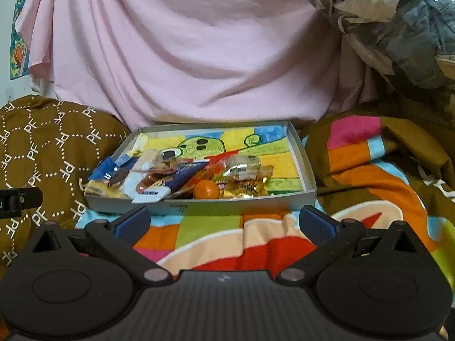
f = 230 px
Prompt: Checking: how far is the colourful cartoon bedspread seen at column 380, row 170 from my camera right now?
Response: 0.276 m

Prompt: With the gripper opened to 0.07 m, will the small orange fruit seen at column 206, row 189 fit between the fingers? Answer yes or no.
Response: yes

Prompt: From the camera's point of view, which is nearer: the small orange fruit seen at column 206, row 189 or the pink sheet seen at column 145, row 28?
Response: the small orange fruit

